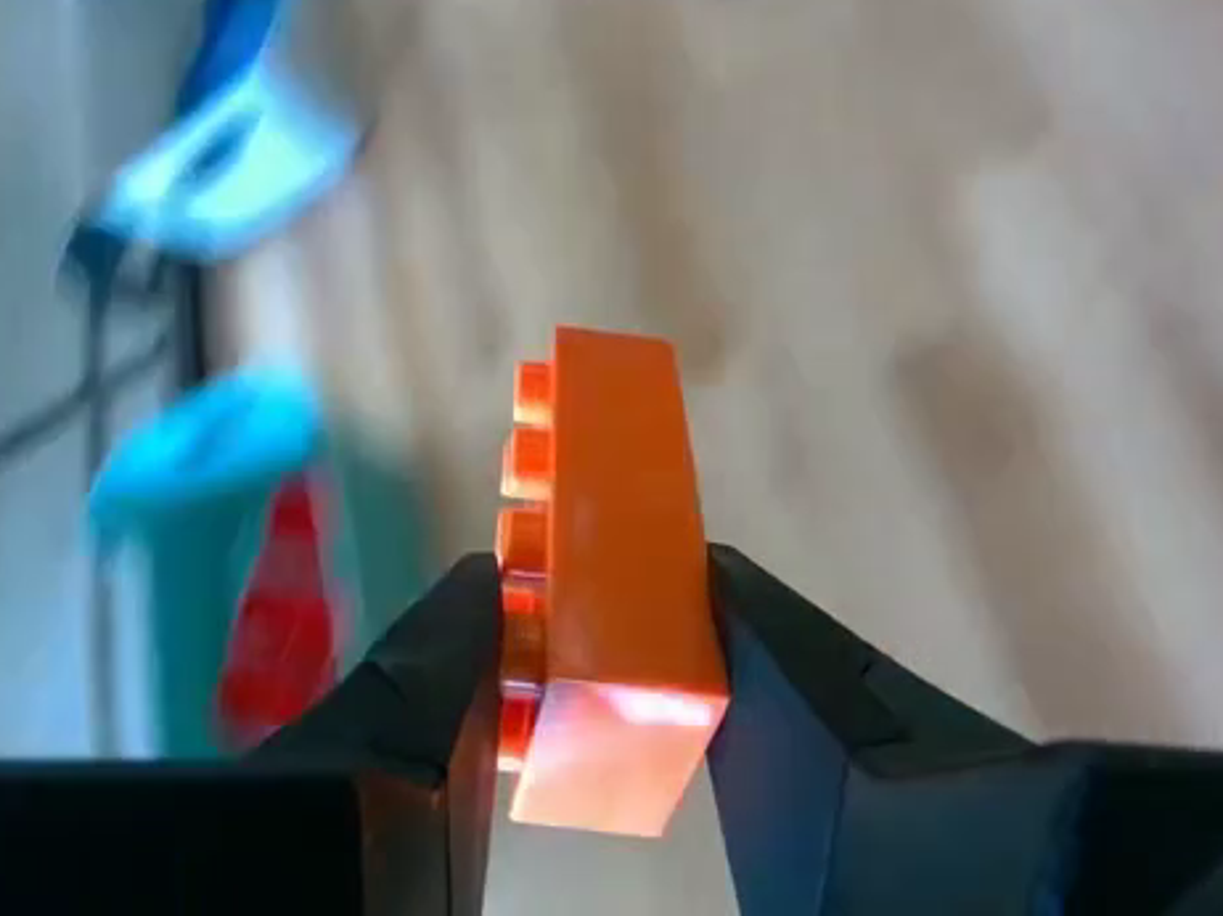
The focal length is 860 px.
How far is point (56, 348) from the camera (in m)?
2.18
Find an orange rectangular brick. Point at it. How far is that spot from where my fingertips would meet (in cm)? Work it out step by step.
Where the fingertips would meet: pixel (599, 597), depth ≈ 11.0 cm
Orange rectangular brick: pixel (612, 559), depth ≈ 10.0 cm
Ahead = object depth - fingertip depth = 10.0 - 11.0 = -1.0 cm
Right of the fingertips ≈ 0.1 cm
Down from the fingertips ≈ -0.6 cm
Total distance = sqrt(ahead^2 + right^2 + down^2) = sqrt((-1.0)^2 + 0.1^2 + (-0.6)^2) = 1.2 cm
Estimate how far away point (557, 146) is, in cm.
38.8
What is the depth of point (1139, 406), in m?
0.25
